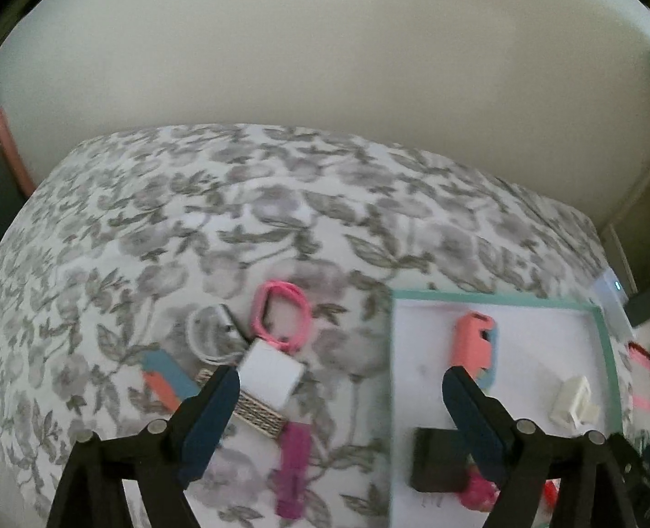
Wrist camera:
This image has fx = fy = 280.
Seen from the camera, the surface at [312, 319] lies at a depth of 24.7 cm.
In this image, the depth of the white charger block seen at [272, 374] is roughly 19.1 cm.
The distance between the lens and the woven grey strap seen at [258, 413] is 18.6 cm.
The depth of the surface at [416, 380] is 21.2 cm.
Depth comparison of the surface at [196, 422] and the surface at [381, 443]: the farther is the surface at [381, 443].
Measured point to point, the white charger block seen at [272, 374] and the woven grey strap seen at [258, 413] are 3.4 cm apart.
